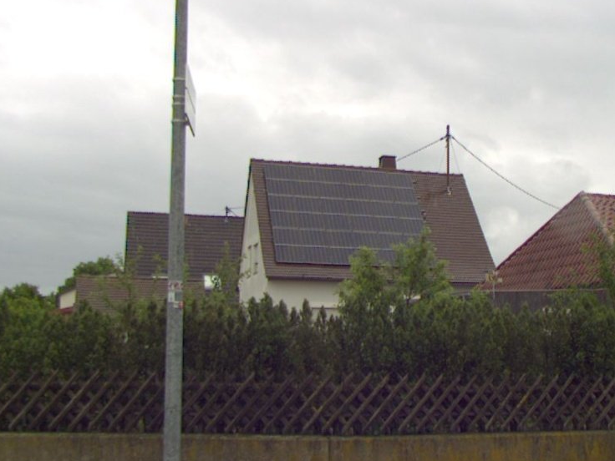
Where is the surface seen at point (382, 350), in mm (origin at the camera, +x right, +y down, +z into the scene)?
(731, 1121, 7986)

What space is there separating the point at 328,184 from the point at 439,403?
1028 inches

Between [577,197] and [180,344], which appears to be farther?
[577,197]

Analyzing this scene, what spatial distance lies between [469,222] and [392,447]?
88.9ft

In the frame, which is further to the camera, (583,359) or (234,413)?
(583,359)

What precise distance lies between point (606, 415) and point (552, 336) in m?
1.03

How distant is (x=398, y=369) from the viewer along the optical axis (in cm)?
816

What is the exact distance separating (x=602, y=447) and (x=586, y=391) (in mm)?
637

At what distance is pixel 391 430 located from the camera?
310 inches

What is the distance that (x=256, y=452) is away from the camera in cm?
760

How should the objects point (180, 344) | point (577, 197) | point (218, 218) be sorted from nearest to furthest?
point (180, 344)
point (577, 197)
point (218, 218)

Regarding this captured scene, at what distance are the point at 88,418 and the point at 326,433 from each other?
7.60 ft

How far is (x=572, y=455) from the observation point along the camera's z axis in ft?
27.1

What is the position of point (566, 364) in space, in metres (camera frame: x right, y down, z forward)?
(2.76, 1.36, 8.64)

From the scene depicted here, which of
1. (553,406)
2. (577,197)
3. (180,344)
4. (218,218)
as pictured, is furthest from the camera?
(218,218)

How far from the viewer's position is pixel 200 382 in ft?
25.6

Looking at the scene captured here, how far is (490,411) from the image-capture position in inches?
321

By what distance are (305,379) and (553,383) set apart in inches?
103

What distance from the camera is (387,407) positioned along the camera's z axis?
25.7 ft

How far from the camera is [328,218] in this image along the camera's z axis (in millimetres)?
32487

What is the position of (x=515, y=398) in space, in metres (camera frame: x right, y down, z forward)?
(2.23, 1.72, 8.66)

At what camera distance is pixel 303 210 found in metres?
32.6

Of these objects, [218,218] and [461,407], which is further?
[218,218]
